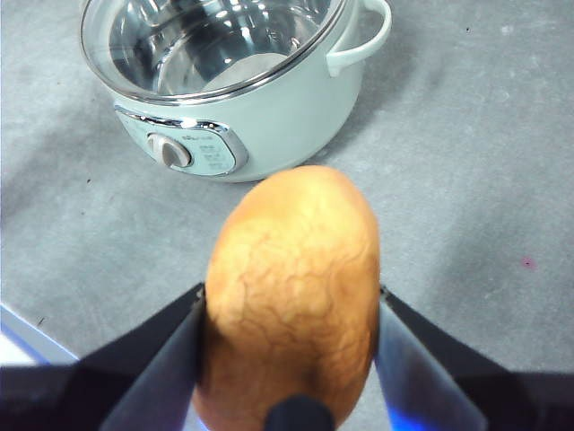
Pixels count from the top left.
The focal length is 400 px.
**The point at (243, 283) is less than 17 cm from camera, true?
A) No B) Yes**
B

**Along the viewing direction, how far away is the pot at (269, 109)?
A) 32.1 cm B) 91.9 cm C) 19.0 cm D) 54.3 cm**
A

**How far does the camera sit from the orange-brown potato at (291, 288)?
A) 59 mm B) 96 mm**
B

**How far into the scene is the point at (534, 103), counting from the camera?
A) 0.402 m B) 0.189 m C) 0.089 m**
A

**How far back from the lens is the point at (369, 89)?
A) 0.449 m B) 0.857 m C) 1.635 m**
A

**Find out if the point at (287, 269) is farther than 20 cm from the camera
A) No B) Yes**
A

